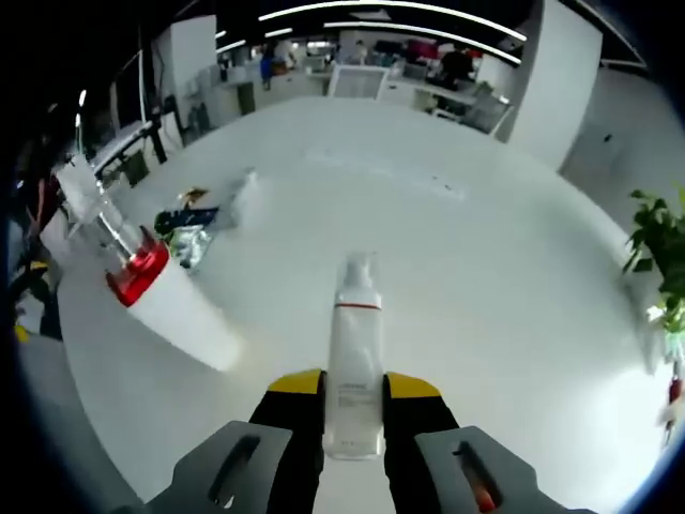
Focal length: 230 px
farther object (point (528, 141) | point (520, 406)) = Point (528, 141)
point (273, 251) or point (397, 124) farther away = Point (397, 124)
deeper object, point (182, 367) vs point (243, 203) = Point (243, 203)
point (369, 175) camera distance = 35 cm
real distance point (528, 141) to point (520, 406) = 271 cm
